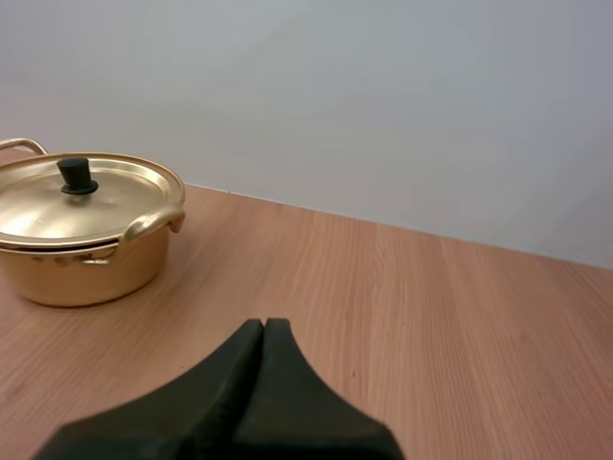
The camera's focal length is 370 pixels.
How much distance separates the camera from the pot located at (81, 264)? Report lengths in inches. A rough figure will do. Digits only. 10
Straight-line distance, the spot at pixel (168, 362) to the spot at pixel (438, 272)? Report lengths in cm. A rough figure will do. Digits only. 29
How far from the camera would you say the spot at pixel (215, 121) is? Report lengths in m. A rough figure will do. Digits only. 0.46
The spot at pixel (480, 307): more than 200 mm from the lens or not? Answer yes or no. Yes.
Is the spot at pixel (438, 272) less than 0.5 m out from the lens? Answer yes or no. Yes.
